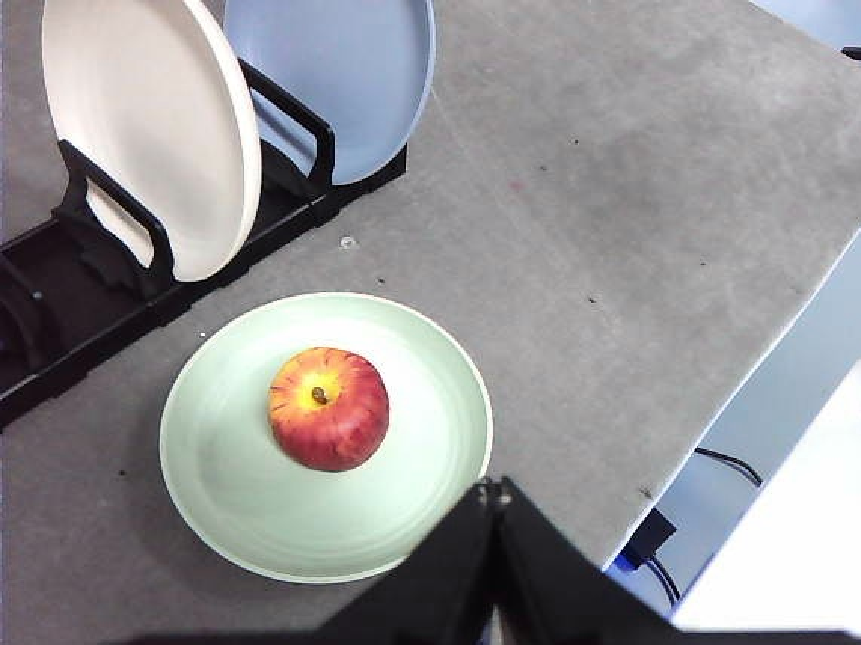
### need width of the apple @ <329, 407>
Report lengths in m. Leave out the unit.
0.067

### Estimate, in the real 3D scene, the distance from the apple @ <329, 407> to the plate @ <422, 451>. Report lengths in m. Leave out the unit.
0.081

